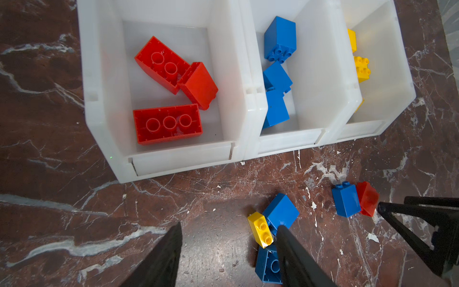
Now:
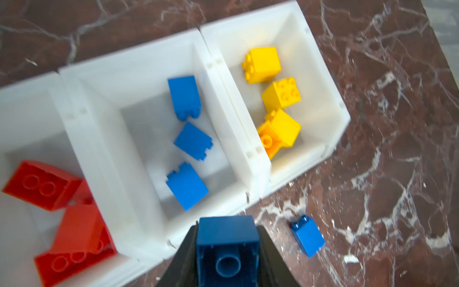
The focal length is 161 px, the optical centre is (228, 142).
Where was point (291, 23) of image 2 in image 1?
[383, 10]
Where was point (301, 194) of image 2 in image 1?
[344, 164]
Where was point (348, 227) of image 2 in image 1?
[375, 209]
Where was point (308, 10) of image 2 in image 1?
hidden
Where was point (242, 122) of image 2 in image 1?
[347, 59]
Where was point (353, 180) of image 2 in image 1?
[384, 171]
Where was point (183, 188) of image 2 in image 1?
[272, 106]
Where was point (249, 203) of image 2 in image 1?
[315, 143]
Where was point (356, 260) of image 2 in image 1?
[377, 241]
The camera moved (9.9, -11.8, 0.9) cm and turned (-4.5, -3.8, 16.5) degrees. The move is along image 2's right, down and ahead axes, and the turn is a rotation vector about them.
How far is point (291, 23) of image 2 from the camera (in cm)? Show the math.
Match in image 1: (383, 10)
Lens distortion: small, but non-square pixels can throw off triangulation
Depth by eye ≈ 18.9 cm
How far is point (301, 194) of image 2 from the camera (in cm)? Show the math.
Match in image 1: (344, 164)
Lens distortion: small
Corrected for the turn = (344, 164) rotated by (4.5, 3.8, -16.5) degrees = (361, 115)
Parallax in y = 115 - 194 = -79 px
Pixels from centre = 115 - 142 = -27 px
Depth = (focal length · move down - pixels from centre · move ahead) / parallax = (161 · (-11.8) - (-27) · 0.9) / (-79) = (-1899.8 - (-24.3)) / (-79) = -1875.5 / (-79) = 23.7 cm
